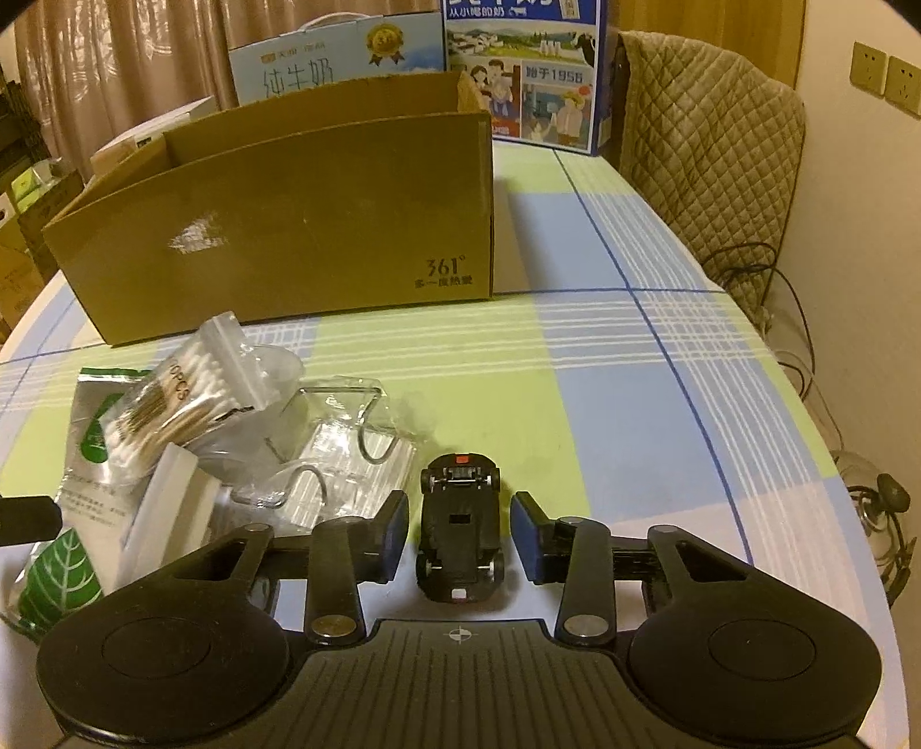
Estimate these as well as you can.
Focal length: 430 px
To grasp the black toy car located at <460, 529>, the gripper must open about 2.7 cm.
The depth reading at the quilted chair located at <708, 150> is 54.8 cm.
